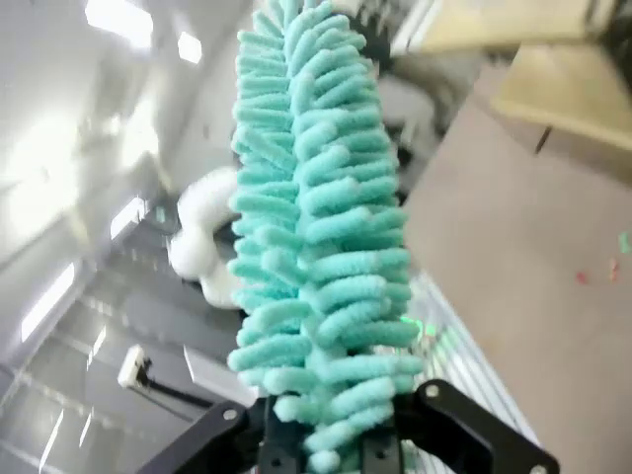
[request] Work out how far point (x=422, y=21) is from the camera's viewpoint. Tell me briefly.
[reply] Point (x=422, y=21) sits about 1.65 m away.
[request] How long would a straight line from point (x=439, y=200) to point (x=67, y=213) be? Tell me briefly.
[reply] I get 3.04 m.
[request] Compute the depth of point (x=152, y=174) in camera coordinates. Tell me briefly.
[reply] The depth is 5.14 m.
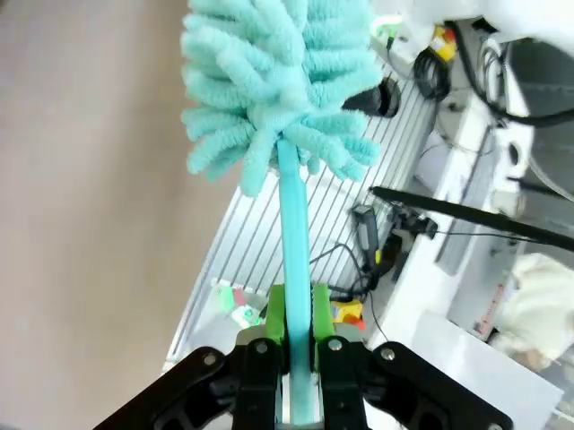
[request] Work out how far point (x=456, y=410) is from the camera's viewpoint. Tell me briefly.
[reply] Point (x=456, y=410) sits about 0.07 m away.
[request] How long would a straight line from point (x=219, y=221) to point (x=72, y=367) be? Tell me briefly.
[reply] I get 0.30 m.
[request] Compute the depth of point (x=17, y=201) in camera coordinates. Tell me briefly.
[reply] The depth is 0.28 m.
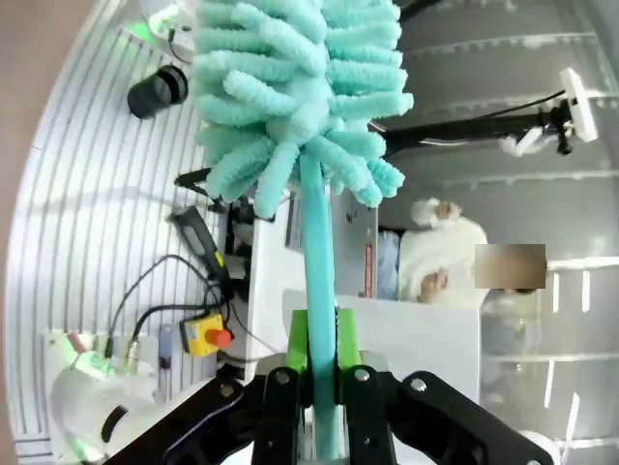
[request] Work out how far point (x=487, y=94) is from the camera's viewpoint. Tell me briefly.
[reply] Point (x=487, y=94) sits about 2.29 m away.
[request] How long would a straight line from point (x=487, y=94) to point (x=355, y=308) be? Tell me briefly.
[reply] I get 2.46 m.
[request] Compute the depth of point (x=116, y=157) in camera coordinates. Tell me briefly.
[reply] The depth is 0.58 m.
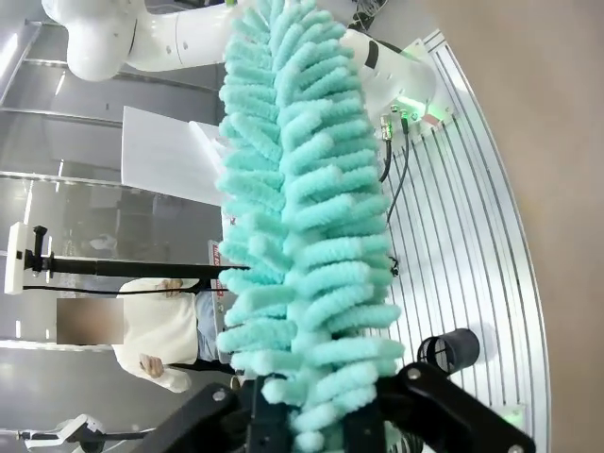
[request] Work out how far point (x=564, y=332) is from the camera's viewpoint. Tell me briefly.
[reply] Point (x=564, y=332) sits about 0.32 m away.
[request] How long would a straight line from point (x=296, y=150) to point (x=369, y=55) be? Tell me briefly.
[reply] I get 0.57 m.
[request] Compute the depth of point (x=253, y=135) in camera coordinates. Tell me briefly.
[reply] The depth is 0.11 m.
